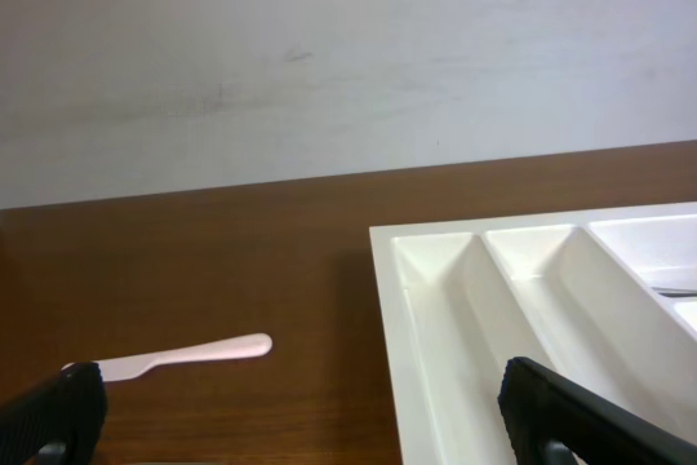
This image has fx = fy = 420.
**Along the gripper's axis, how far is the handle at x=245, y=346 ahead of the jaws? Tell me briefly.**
The handle at x=245, y=346 is 0.188m ahead.

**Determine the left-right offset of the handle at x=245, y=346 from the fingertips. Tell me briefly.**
That's 0.048m left.

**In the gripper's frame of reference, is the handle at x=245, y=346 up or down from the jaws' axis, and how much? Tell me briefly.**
You'd move 0.154m down.

